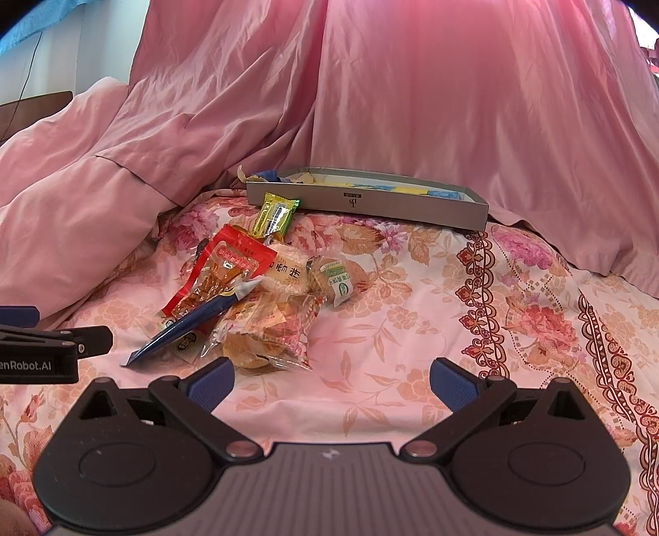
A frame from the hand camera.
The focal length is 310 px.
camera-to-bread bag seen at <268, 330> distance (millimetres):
236
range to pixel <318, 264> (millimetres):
341
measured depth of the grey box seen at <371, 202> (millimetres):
384
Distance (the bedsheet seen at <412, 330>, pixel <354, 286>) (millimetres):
98
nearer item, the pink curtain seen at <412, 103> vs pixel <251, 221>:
pixel <251, 221>
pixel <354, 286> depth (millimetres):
374
